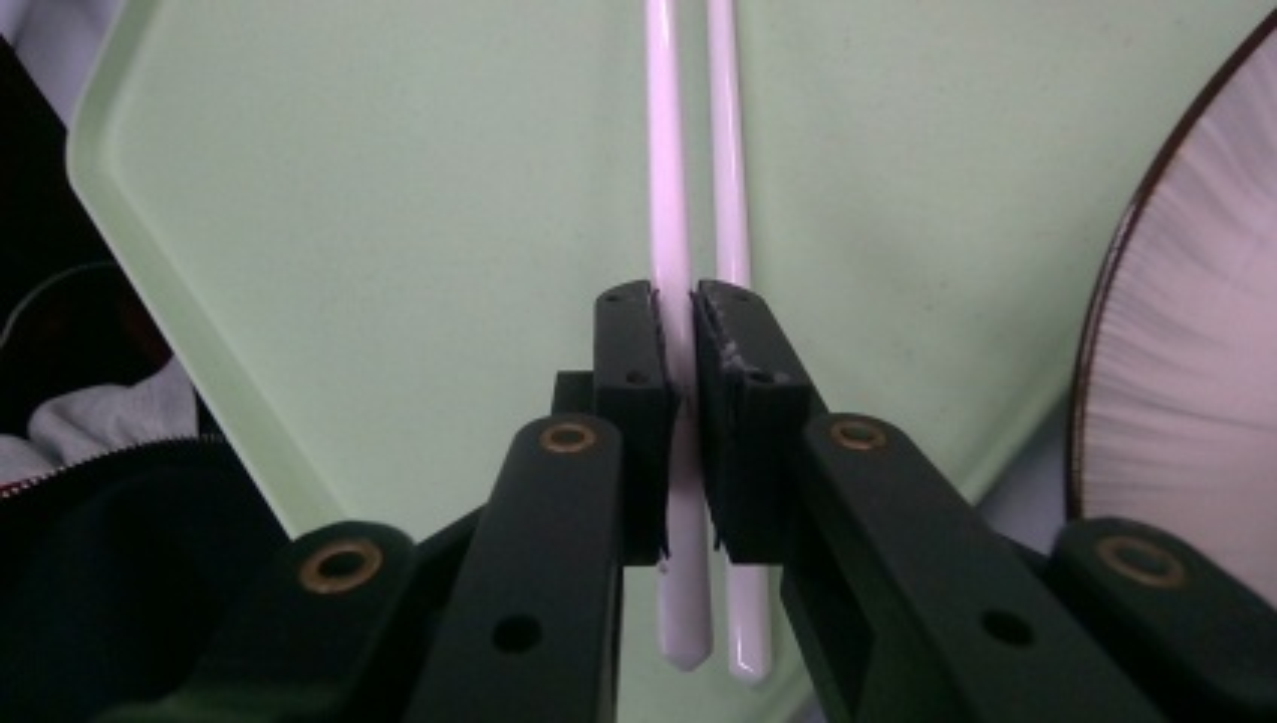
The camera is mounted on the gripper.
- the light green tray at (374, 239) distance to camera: 7.8 inches.
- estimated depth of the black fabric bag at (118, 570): 8.4 inches.
